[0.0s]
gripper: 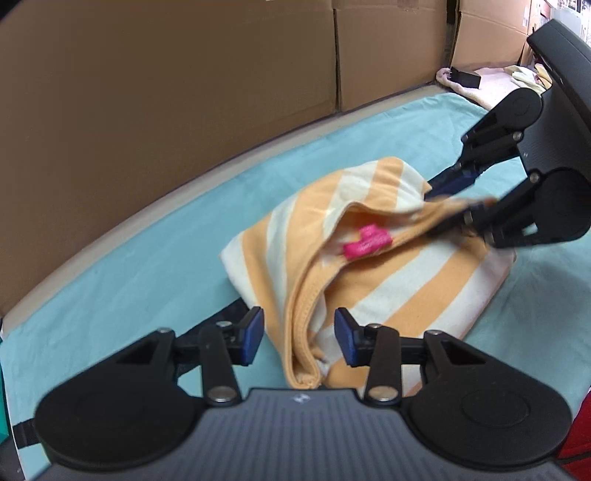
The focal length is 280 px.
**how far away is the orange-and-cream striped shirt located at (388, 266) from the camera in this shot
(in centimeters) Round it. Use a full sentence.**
The picture puts the orange-and-cream striped shirt located at (388, 266) at a depth of 20 centimetres.

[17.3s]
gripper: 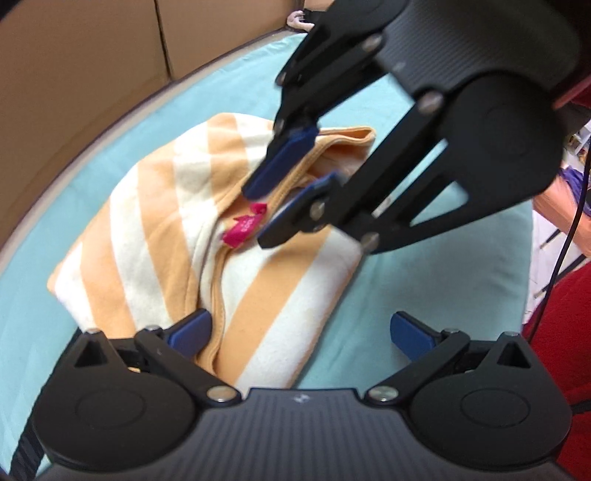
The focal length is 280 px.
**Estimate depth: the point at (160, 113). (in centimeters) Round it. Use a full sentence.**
Looking through the camera, the point at (160, 113) is about 28 centimetres away.

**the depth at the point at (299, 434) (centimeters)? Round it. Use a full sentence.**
The camera depth at the point at (299, 434) is 5 centimetres.

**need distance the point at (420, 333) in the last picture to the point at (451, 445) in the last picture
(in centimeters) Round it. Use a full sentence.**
Measured point to point, the point at (420, 333) in the last picture and the point at (451, 445) in the last picture are 7 centimetres apart.

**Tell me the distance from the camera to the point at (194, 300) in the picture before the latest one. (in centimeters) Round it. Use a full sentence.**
The estimated depth of the point at (194, 300) in the picture before the latest one from the camera is 23 centimetres.

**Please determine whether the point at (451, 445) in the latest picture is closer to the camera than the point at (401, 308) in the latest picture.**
Yes.

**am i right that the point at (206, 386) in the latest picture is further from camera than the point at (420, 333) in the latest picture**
No.

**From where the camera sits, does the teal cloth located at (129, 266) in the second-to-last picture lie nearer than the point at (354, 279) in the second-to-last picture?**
No.

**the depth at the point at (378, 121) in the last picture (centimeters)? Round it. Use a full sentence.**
In camera coordinates, the point at (378, 121) in the last picture has a depth of 28 centimetres.

